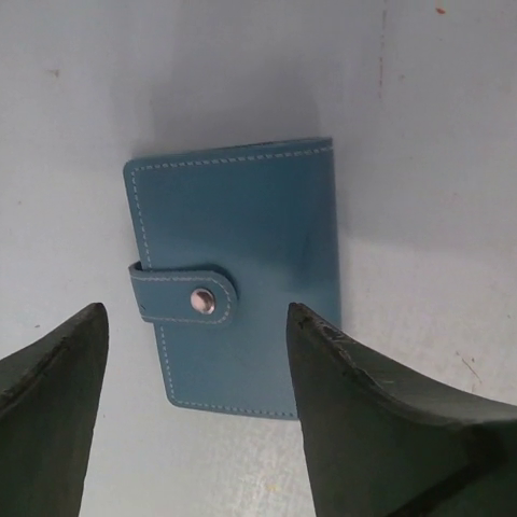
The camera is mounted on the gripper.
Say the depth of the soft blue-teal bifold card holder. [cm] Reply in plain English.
The soft blue-teal bifold card holder has a depth from the camera of 16.2 cm.

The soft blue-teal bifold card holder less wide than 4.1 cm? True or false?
False

